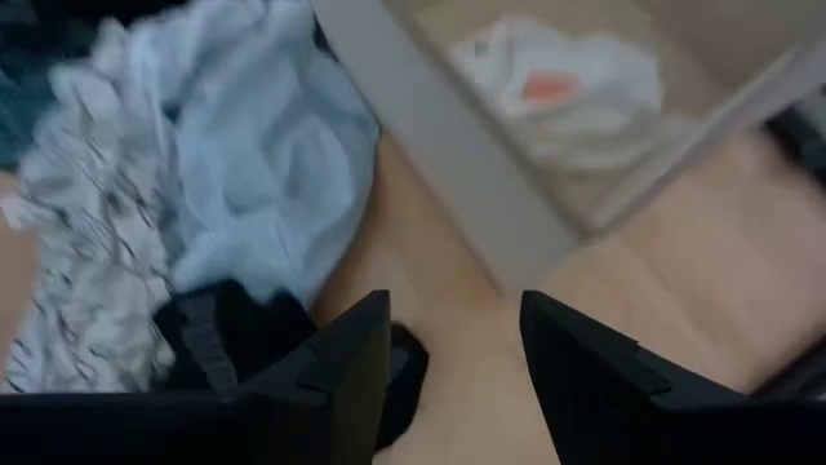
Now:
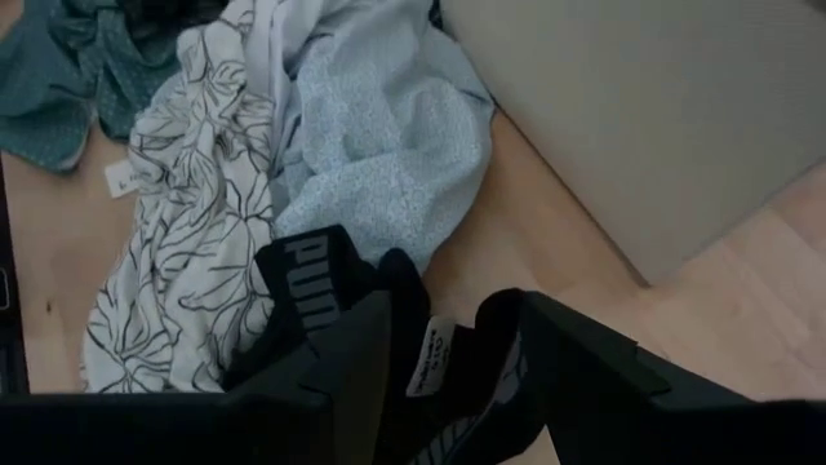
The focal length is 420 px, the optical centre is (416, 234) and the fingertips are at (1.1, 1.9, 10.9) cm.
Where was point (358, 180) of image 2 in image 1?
[241, 235]
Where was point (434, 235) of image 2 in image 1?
[316, 271]
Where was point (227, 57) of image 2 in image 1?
[104, 110]
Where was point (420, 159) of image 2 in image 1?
[297, 207]
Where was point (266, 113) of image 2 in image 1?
[153, 162]
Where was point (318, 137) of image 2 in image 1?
[201, 197]
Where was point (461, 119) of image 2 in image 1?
[336, 164]
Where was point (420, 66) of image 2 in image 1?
[300, 101]
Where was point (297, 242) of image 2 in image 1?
[188, 301]
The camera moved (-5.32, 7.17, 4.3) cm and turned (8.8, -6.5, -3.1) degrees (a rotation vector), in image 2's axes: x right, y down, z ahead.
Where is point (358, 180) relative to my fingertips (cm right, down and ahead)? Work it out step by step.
Match in image 1: (241, 235)
Lens distortion: small
Without the rotation = (241, 235) rotated by (-8.8, 6.5, 3.1) degrees = (292, 291)
Disparity in y = 291 - 180 = 111 px
Pixels from centre = 291 - 234 = 57 px
Depth = (focal length * move down - pixels from centre * move ahead) / disparity = (420 * 7.17 - 57 * 4.3) / 111 = (3011.4 - 245.1) / 111 = 2766.3 / 111 = 24.9 cm
Right of the camera = (x - centre x) * depth / focal length = (358 - 416) * 24.9 / 420 = -3.4 cm
Down from the camera = (y - centre y) * depth / focal length = (180 - 234) * 24.9 / 420 = -3.2 cm
From the fingertips = (right, down, depth) - fingertips = (-3.4, -3.2, 24.9) - (1.1, 1.9, 10.9) = (-4.5, -5.1, 14.0) cm
Would closing now pinch that exact spot? no
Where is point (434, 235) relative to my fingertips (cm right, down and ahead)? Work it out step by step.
Match in image 1: (316, 271)
Lens distortion: small
Without the rotation = (316, 271) rotated by (-8.8, 6.5, 3.1) degrees = (360, 332)
Disparity in y = 332 - 235 = 97 px
Pixels from centre = 332 - 234 = 98 px
Depth = (focal length * move down - pixels from centre * move ahead) / disparity = (420 * 7.17 - 98 * 4.3) / 97 = (3011.4 - 421.4) / 97 = 2590 / 97 = 26.7 cm
Right of the camera = (x - centre x) * depth / focal length = (434 - 416) * 26.7 / 420 = 1.1 cm
Down from the camera = (y - centre y) * depth / focal length = (235 - 234) * 26.7 / 420 = 0.1 cm
From the fingertips = (right, down, depth) - fingertips = (1.1, 0.1, 26.7) - (1.1, 1.9, 10.9) = (0.0, -1.8, 15.8) cm
Would closing now pinch that exact spot? no
